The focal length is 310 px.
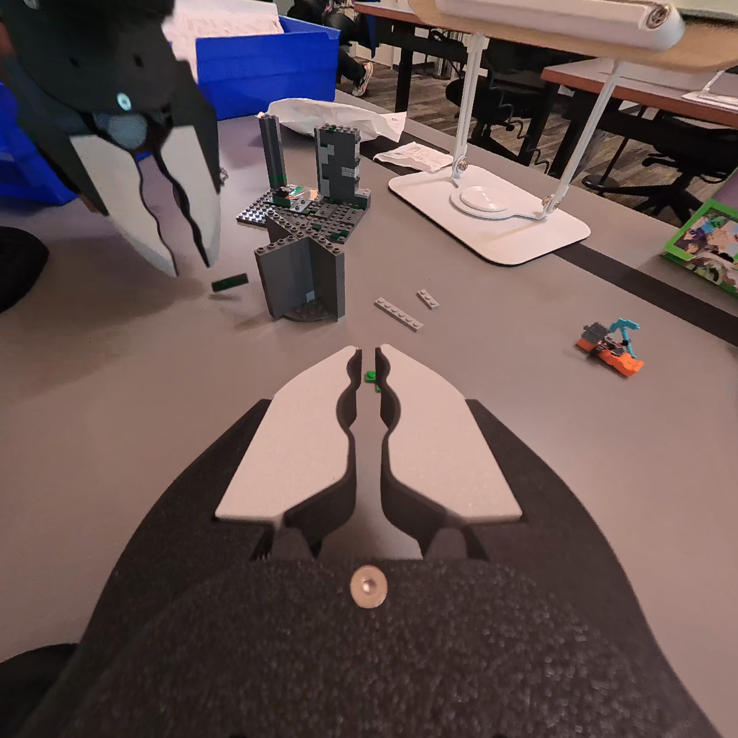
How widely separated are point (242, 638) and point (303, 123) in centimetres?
59.5

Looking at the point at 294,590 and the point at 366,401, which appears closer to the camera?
the point at 294,590

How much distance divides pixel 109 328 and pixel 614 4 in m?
0.44

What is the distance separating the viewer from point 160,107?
0.19 metres

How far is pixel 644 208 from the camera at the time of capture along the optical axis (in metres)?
1.75

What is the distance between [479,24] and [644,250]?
0.29 m

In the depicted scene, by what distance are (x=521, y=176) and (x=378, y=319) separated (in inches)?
15.24

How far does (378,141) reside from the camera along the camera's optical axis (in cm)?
52.3

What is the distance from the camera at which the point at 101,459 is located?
0.18 meters

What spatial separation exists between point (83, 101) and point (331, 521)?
0.25m

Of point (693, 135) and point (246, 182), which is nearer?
point (246, 182)

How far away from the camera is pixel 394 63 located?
428.0cm

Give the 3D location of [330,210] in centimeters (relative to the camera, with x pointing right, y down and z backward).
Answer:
(-4.4, -18.5, -36.0)

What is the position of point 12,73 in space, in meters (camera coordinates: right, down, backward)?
(-0.176, -0.145, -0.153)

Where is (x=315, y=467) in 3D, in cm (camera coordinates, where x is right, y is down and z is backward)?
(-1.3, 2.3, -7.4)

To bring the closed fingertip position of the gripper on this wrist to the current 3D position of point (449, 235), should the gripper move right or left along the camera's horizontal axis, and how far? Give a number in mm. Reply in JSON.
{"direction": "right", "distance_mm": 92}

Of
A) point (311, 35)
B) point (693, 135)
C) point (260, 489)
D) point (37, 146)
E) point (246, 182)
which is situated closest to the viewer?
point (260, 489)

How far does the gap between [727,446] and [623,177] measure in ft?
10.23

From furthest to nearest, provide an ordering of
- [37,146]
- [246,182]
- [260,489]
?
[246,182], [37,146], [260,489]

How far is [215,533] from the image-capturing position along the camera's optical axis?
0.199 ft

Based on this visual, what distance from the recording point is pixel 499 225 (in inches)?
14.33

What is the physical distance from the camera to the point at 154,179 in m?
0.40

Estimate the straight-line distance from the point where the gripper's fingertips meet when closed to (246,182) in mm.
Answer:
390

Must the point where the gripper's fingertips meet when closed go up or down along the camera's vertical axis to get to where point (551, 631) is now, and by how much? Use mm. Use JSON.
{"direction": "down", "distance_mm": 46}

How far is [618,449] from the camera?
0.20 metres

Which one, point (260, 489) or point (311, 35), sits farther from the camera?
point (311, 35)

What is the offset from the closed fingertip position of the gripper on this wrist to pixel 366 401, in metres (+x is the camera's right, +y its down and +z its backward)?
(-0.002, 0.031, -0.070)
